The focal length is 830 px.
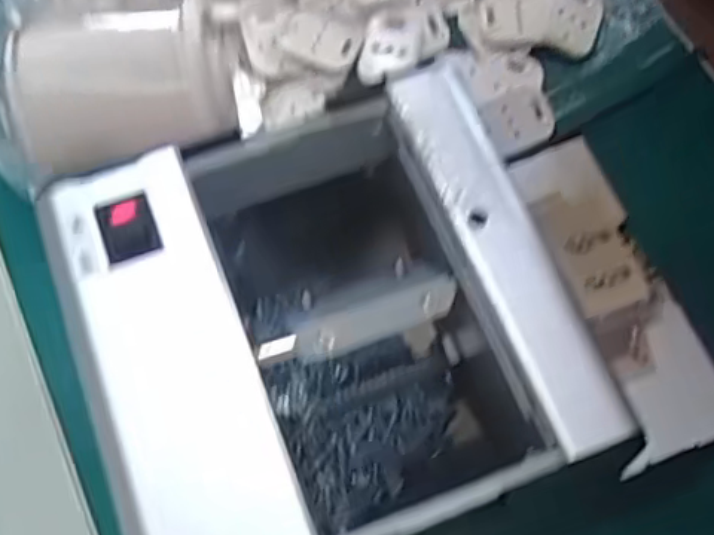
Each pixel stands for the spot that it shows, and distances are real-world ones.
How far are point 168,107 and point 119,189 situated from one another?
0.038 meters

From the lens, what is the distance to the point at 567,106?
1.340 ft

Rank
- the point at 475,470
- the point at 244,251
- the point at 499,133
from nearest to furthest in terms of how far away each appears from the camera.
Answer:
the point at 244,251 → the point at 475,470 → the point at 499,133

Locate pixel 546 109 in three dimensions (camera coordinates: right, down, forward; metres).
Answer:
(0.092, -0.076, 0.403)

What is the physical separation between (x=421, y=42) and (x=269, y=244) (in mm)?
205

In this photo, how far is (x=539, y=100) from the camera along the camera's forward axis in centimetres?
40.4

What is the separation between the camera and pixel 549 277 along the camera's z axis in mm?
214

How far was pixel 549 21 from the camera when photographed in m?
0.425

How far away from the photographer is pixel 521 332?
0.210 m

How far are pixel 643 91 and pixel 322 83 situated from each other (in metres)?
0.158

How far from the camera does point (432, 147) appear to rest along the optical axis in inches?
9.23

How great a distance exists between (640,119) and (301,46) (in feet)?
0.564

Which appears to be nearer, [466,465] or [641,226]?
[466,465]

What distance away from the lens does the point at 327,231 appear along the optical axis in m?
0.265

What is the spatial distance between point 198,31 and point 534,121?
7.49 inches

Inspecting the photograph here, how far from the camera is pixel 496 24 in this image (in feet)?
1.400

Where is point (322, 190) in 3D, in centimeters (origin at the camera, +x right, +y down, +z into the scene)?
(-1.0, -2.4, 26.6)

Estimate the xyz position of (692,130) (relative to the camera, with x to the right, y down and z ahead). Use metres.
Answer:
(0.169, -0.070, 0.413)

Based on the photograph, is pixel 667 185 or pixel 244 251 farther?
pixel 667 185

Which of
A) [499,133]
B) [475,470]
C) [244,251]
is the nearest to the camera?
[244,251]

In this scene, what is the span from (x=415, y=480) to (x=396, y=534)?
0.328ft

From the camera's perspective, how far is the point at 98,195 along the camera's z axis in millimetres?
235
